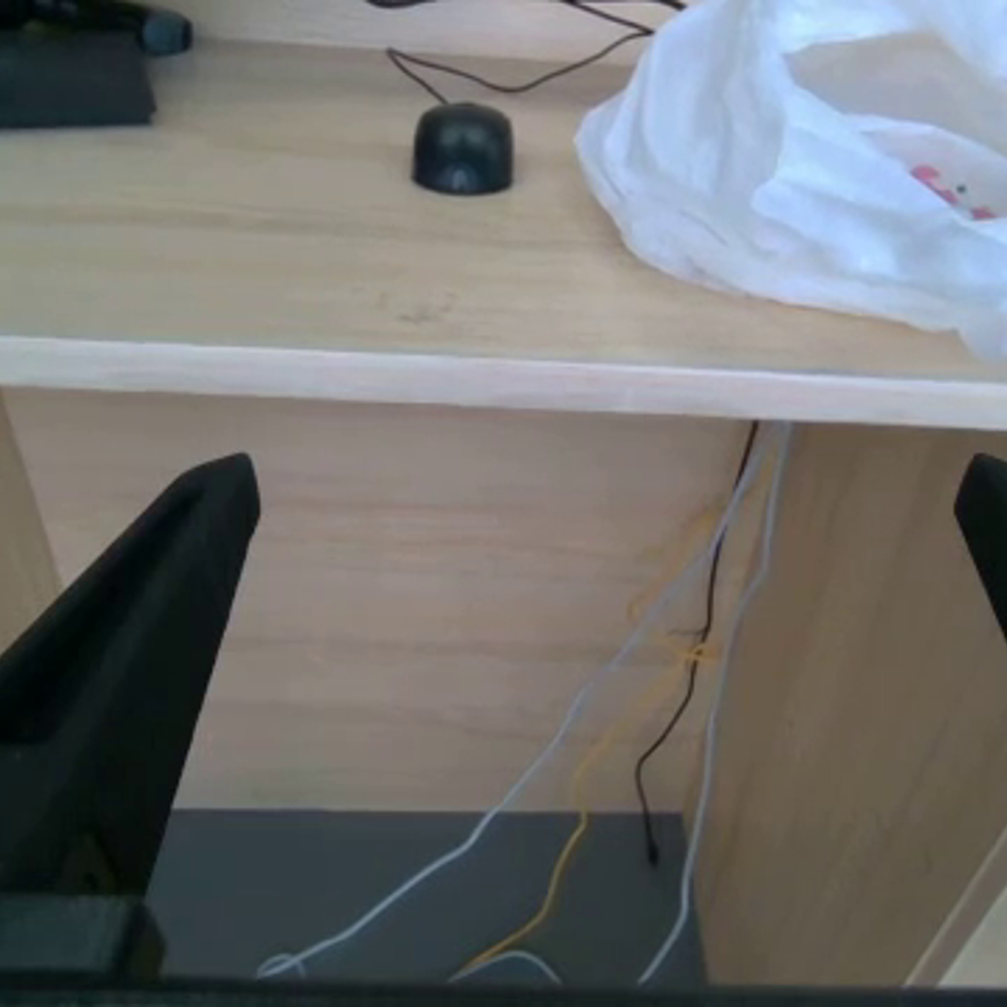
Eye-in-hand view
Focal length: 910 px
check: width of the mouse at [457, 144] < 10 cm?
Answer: Yes
